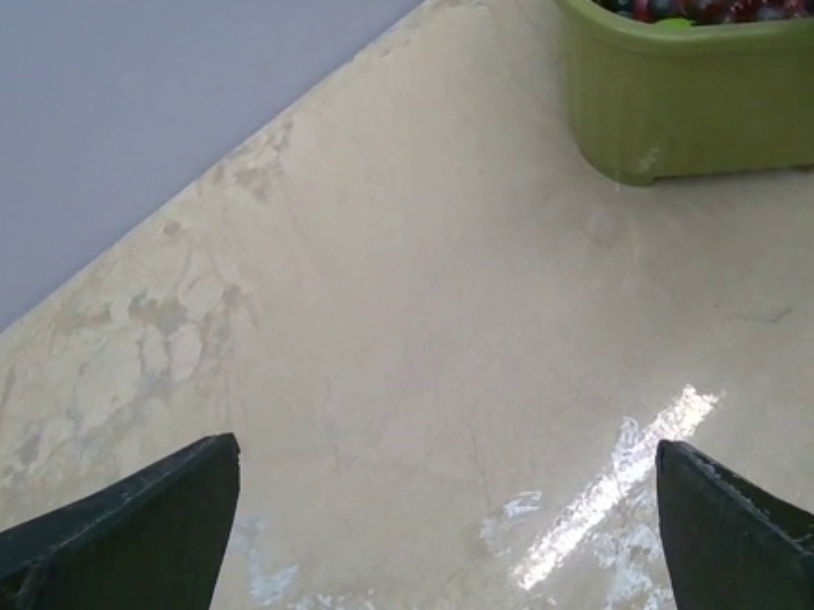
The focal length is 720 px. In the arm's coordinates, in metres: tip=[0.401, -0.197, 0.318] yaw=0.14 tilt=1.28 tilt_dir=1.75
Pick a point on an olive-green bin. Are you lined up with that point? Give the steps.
Olive-green bin: at (666, 102)
Where the gripper would land if it went straight down: (532, 592)
Gap right in the picture ≈ 0.093 m
Gap up in the picture ≈ 0.251 m
Picture right, in the arm's axes = (cos(yaw), sin(yaw)) = (cos(0.14), sin(0.14)) = (0.990, 0.140)
Picture up, in the arm's axes = (-sin(yaw), cos(yaw)) = (-0.140, 0.990)
Move = gap right × picture right + gap up × picture up = 0.093 × (0.990, 0.140) + 0.251 × (-0.140, 0.990) = (0.057, 0.262) m
New position = tip + move = (0.401, -0.197) + (0.057, 0.262) = (0.458, 0.065) m
Length of the move = √(0.057² + 0.262²) = 0.268 m
Lined up (within 0.02 m)? 0.268 ≥ 0.02, so no
